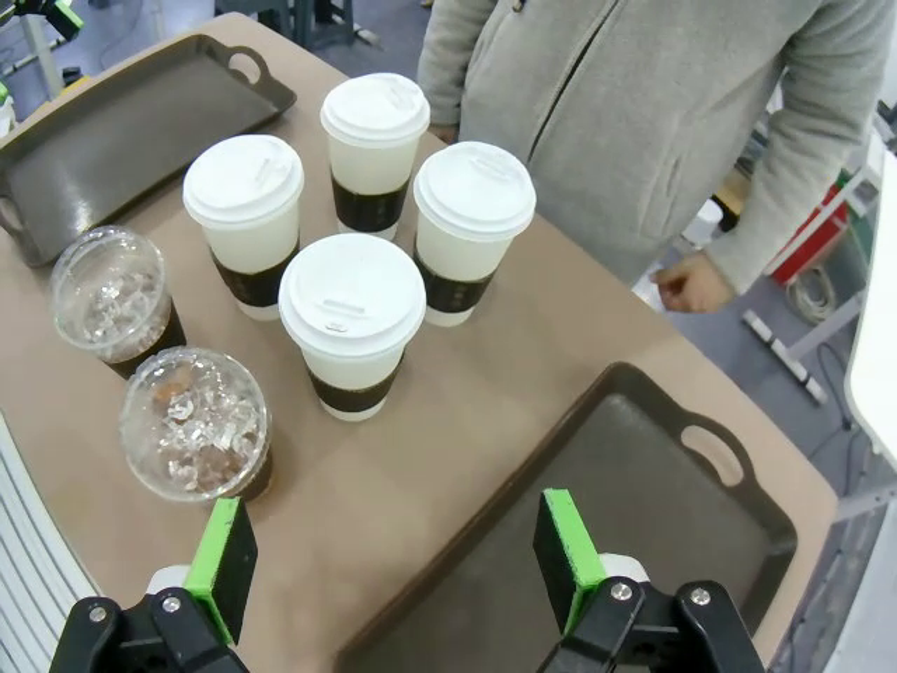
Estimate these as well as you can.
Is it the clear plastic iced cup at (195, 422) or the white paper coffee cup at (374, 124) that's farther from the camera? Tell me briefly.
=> The white paper coffee cup is the farther one.
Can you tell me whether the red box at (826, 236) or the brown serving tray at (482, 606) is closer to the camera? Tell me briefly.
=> The brown serving tray sits closer.
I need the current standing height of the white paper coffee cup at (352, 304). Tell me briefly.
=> Its top is 0.167 m up.
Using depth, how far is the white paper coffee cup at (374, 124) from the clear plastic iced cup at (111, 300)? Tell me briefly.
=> Just about 0.230 m.
